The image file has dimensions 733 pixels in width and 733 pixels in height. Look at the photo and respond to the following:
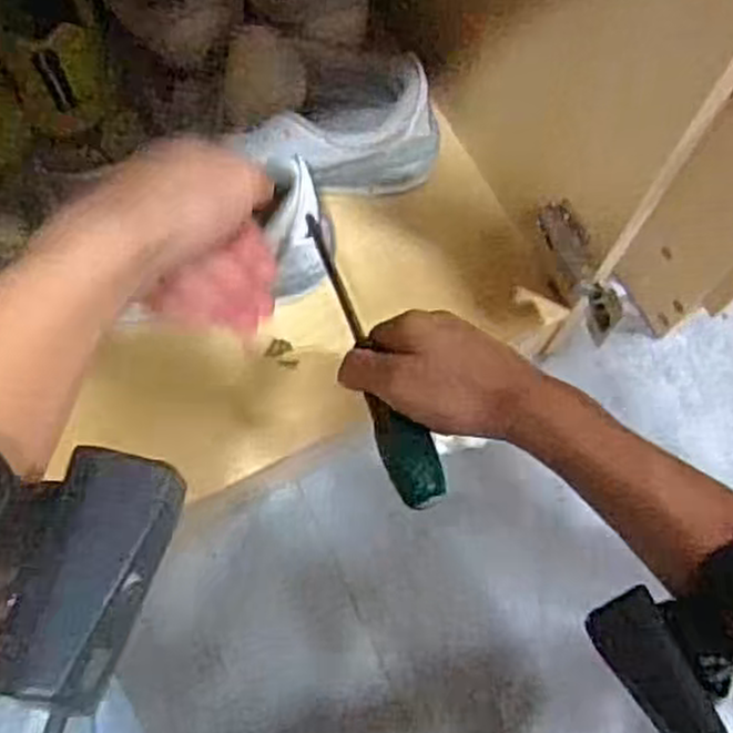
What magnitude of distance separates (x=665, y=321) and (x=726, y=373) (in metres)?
0.076

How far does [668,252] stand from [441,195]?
18.3 cm

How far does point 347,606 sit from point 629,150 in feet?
1.289

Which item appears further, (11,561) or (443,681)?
(443,681)

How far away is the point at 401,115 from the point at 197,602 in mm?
385

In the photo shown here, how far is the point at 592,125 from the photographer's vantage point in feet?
1.728

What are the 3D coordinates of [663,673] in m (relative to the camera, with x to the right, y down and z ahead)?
(0.129, 0.133, 0.386)

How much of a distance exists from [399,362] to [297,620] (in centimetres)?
29.8

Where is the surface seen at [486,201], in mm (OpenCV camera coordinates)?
(92, -127, 660)

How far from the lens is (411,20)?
0.648m

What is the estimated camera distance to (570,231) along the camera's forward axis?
0.586 m

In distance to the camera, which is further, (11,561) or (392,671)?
(392,671)

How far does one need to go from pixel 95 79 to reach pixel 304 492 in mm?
347

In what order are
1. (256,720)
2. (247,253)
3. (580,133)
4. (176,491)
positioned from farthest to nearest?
(256,720), (580,133), (247,253), (176,491)

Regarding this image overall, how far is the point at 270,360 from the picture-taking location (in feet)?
2.099

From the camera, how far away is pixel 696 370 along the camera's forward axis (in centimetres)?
74.4

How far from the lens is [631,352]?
0.758 meters

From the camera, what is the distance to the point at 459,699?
0.664 metres

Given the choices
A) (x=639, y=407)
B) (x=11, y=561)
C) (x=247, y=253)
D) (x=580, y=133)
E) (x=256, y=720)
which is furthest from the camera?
(x=639, y=407)

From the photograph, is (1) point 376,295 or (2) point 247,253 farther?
(1) point 376,295

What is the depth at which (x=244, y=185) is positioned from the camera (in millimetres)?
360

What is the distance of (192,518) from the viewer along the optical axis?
68.2cm

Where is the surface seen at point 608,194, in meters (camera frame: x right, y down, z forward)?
(0.151, -0.108, 0.537)
